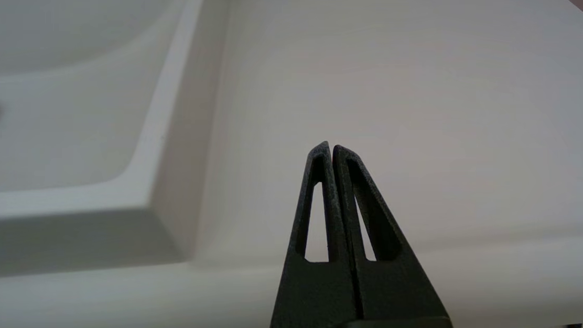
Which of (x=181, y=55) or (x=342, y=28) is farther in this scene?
(x=342, y=28)

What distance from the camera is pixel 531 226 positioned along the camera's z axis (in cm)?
20.8

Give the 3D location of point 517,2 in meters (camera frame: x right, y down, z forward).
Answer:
(0.261, -0.186, 0.376)

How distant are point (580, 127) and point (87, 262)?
1.180 feet

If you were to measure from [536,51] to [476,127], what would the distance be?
0.435 feet

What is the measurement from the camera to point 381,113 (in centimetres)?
28.5

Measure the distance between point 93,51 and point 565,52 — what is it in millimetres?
515

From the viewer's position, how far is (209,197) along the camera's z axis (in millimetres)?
246

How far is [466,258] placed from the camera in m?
0.188

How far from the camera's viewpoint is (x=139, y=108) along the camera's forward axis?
0.354 meters

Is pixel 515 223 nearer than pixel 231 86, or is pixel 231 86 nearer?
pixel 515 223

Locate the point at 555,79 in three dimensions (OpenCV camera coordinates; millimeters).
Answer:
(239, -76, 290)

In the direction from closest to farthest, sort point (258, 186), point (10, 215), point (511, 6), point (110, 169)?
1. point (10, 215)
2. point (258, 186)
3. point (110, 169)
4. point (511, 6)

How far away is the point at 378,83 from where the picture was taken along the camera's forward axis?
30.9cm

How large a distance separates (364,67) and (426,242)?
7.34 inches

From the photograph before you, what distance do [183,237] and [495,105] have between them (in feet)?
0.872

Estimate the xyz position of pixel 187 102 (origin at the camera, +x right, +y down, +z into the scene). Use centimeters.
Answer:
(-6.9, -4.1, 23.1)

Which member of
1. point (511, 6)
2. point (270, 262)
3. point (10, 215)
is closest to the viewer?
point (10, 215)

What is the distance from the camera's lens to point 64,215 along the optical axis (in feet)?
0.537

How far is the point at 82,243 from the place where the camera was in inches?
7.18

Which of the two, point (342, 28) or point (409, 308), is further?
point (342, 28)

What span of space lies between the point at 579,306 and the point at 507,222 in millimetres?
58

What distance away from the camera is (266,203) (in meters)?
0.238
